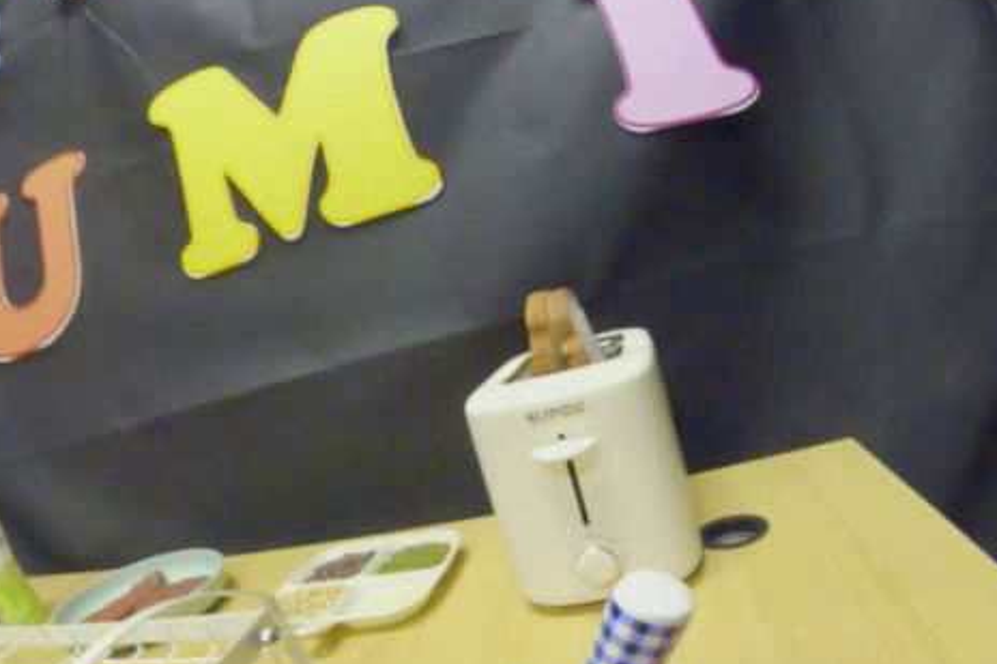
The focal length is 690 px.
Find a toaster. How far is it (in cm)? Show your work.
Location: (572, 428)
Endpoints: (489, 496), (678, 446)
Span in pixels = √((678 - 489)² + (496 - 446)²) = 196 px
True span ≈ 12.3 cm
Depth = focal length × true span / span in pixels = 690 × 12.3 / 196 = 43.3 cm
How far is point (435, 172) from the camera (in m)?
0.713
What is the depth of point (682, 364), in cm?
75.1
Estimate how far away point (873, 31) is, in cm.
63.6
